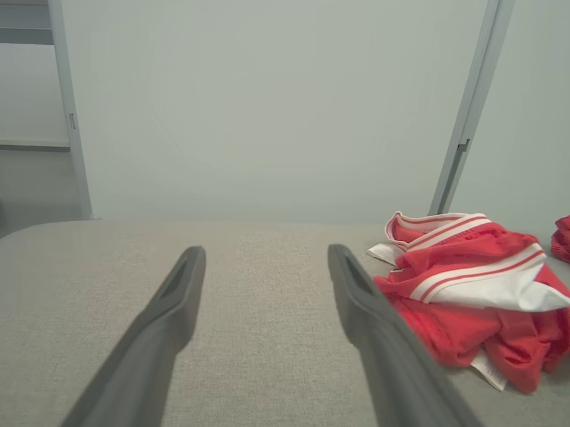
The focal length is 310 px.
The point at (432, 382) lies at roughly 6cm from the camera.
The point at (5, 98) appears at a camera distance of 253cm.
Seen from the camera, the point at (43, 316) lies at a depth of 28cm.
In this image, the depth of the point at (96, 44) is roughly 68cm.
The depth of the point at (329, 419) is 22cm.
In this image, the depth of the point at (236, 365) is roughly 25cm.
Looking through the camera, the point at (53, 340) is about 26cm away.
